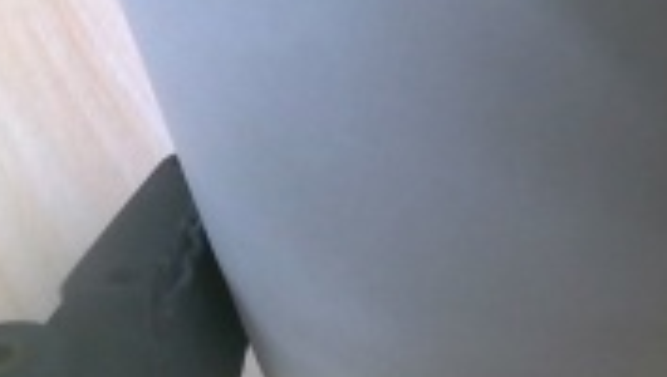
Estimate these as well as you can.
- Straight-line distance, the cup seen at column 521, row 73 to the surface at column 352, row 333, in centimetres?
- Approximately 2.9 centimetres.
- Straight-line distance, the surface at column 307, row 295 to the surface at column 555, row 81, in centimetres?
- Approximately 2.9 centimetres.
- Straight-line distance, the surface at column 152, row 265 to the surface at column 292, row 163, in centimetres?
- Approximately 2.8 centimetres.
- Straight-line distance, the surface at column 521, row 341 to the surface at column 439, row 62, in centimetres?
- Approximately 2.5 centimetres.
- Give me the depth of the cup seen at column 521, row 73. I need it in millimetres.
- Approximately 42 millimetres.
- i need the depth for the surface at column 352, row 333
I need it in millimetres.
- Approximately 64 millimetres.
